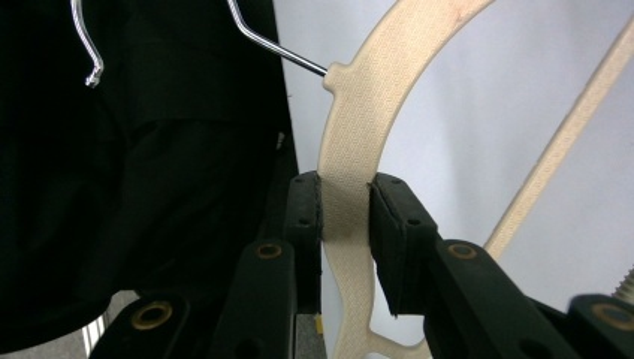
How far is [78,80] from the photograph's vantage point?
0.265 metres

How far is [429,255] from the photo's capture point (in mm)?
70

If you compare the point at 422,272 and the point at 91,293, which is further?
the point at 91,293

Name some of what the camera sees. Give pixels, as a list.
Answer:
- cream hanger [358,135]

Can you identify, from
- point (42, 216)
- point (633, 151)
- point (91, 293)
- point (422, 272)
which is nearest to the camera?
point (422, 272)

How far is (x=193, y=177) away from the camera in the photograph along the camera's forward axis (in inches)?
10.02

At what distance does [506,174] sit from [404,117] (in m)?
0.070

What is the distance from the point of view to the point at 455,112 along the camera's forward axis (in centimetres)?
19.9

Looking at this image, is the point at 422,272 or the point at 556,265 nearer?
the point at 422,272

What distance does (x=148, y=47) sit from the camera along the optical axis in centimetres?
23.9

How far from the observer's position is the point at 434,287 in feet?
0.220

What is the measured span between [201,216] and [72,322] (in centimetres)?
14.7

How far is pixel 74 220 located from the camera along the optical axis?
9.37 inches

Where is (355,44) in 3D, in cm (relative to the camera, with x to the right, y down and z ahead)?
(2.5, -8.6, 20.7)

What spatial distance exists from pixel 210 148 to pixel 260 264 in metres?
0.210

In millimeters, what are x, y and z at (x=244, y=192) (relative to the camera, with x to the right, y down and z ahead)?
(-64, 12, 291)

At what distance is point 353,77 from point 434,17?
0.076 feet

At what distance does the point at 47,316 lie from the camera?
0.264 meters
